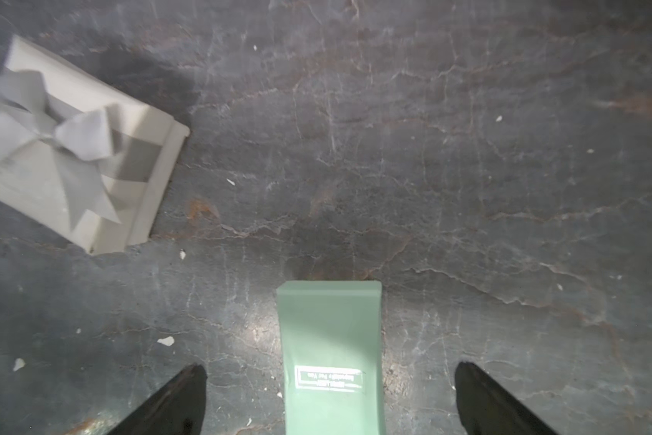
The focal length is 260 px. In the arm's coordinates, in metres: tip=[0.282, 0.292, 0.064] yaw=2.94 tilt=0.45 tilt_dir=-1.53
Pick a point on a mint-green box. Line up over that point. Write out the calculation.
Mint-green box: at (330, 320)
Where the gripper would land: (339, 349)
Offset right in the image ≈ -0.005 m
Offset up in the image ≈ 0.012 m
Image right, in the arm's axes = (cos(yaw), sin(yaw)) = (cos(2.94), sin(2.94)) = (-0.980, 0.200)
Image up, in the arm's axes = (-sin(yaw), cos(yaw)) = (-0.200, -0.980)
Move = offset right * image right + offset up * image up = -0.005 * (-0.980, 0.200) + 0.012 * (-0.200, -0.980) = (0.002, -0.013) m
Goal = tip + move = (0.282, 0.292) + (0.002, -0.013) = (0.284, 0.279) m
Length of the move = sqrt(0.002^2 + (-0.013)^2) = 0.013 m
Lined up before the move (within 0.02 m)? 0.013 < 0.02, so yes
